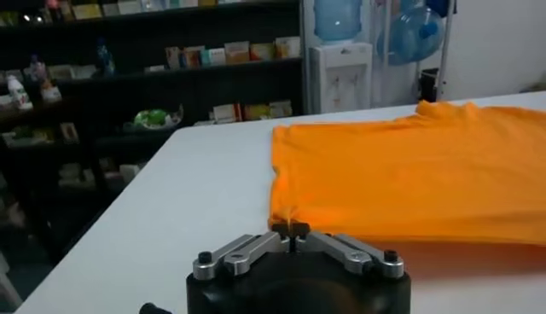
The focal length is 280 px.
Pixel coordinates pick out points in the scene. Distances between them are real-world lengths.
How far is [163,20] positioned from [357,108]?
1312 millimetres

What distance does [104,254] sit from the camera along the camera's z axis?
0.314m

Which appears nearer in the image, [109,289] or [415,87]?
[109,289]

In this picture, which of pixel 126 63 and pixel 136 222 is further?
pixel 126 63

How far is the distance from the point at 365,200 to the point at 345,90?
1.383 meters

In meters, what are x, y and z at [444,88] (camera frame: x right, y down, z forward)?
(1.219, -0.514, 2.010)

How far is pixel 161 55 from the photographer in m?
1.820

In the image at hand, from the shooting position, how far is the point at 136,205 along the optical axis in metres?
0.402

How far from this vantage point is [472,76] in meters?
1.984

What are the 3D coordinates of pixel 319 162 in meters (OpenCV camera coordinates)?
(0.071, 0.005, 0.457)

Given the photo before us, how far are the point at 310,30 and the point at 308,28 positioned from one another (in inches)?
0.84

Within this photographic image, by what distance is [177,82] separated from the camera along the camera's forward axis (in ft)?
6.137

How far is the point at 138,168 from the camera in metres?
1.932

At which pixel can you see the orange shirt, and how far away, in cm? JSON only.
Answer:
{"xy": [409, 171], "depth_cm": 40.3}

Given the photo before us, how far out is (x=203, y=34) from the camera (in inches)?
69.83

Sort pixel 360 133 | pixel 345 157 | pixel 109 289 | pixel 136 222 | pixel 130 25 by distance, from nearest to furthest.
pixel 109 289, pixel 136 222, pixel 345 157, pixel 360 133, pixel 130 25

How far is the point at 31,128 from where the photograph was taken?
76.09 inches

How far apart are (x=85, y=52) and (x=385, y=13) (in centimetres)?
184.7
